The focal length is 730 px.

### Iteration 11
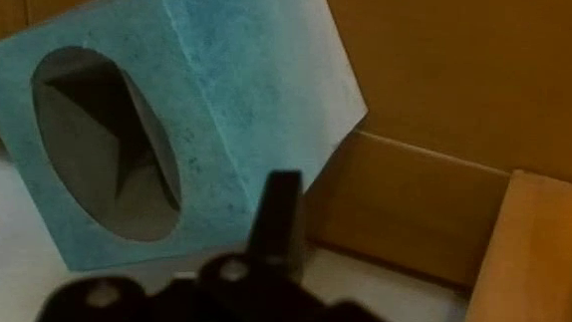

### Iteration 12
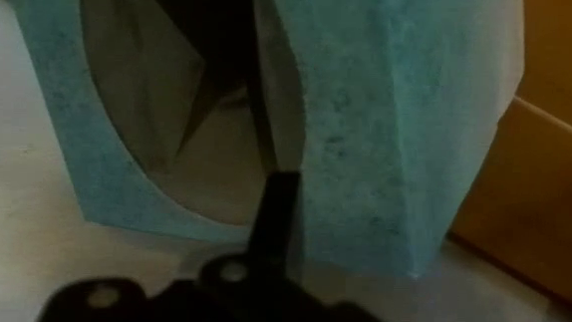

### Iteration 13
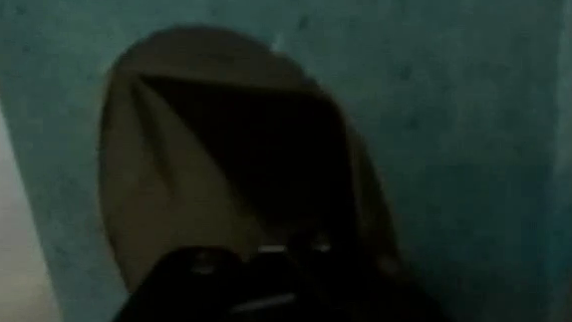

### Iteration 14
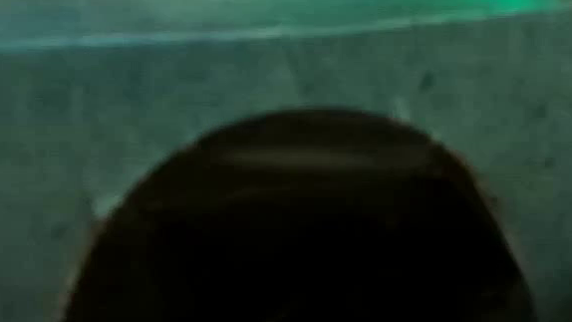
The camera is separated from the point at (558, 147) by ten centimetres.
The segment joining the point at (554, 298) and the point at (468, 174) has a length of three centimetres.
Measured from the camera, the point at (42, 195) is nine centimetres away.
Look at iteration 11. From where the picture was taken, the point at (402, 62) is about thirty-eight centimetres away.
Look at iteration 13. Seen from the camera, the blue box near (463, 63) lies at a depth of eleven centimetres.
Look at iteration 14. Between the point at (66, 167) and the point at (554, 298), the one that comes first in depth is the point at (66, 167).
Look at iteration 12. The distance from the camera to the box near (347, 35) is sixteen centimetres.
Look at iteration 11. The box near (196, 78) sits twenty-eight centimetres from the camera.
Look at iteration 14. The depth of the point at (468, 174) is ten centimetres.
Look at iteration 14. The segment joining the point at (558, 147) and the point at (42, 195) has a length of seven centimetres.
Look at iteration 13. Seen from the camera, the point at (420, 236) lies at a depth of thirteen centimetres.
